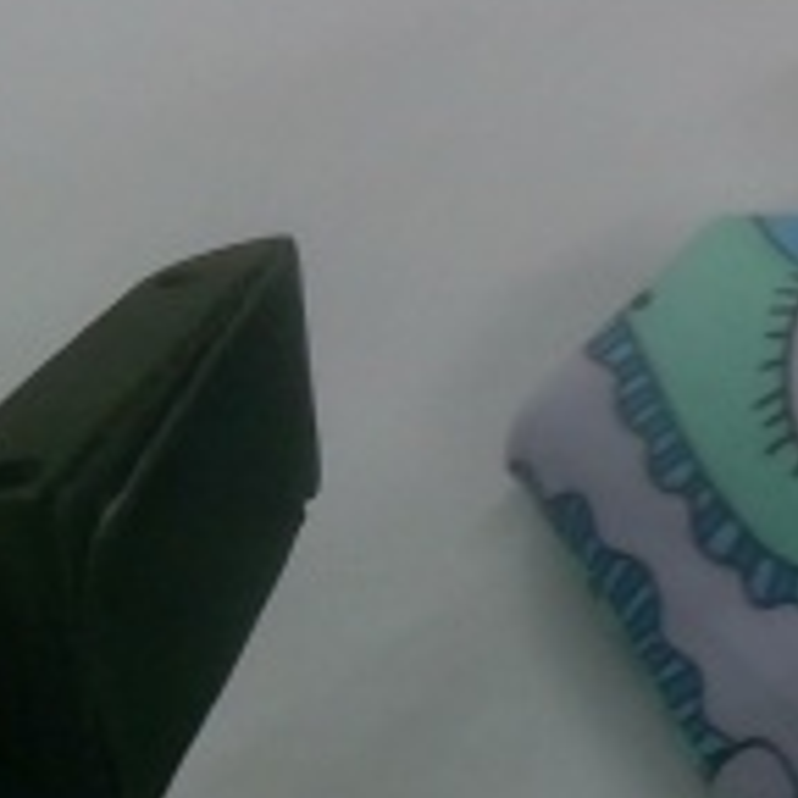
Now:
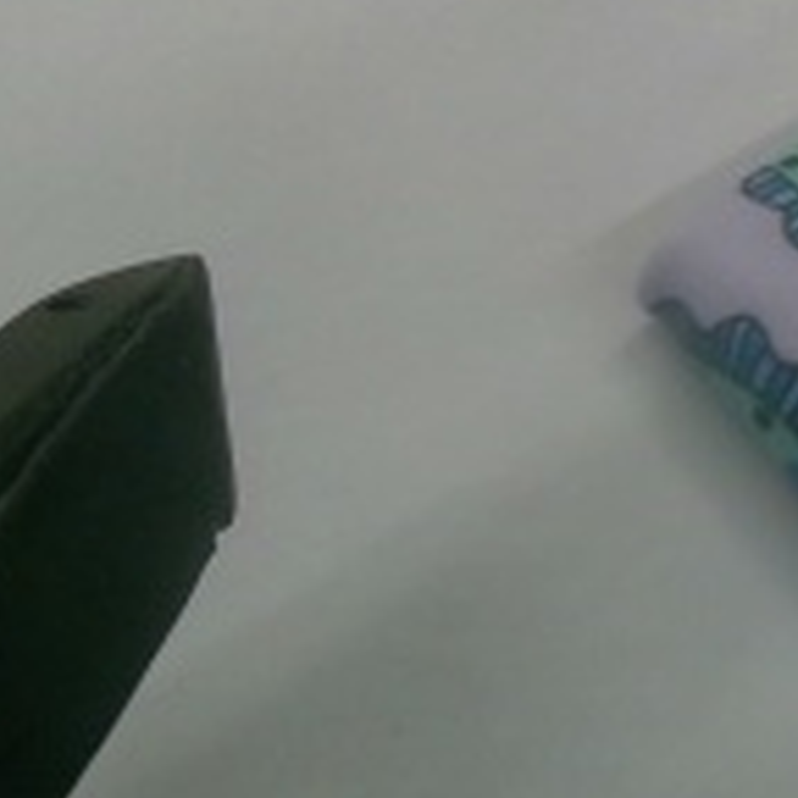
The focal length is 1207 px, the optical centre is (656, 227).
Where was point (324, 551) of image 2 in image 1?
hidden
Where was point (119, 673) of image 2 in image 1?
on the gripper
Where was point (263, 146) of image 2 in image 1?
hidden
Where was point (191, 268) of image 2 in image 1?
on the gripper
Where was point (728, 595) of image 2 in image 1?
[543, 769]
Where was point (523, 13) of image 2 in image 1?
[421, 158]
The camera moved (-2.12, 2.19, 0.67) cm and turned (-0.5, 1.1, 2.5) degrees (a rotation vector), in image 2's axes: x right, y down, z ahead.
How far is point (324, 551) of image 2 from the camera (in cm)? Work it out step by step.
Match in image 1: hidden, so can't triangulate
Depth by eye ~ 13.1 cm
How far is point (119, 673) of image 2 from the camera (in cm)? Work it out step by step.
Match in image 1: it moves with the camera, so can't triangulate
Depth by eye ~ 7.5 cm
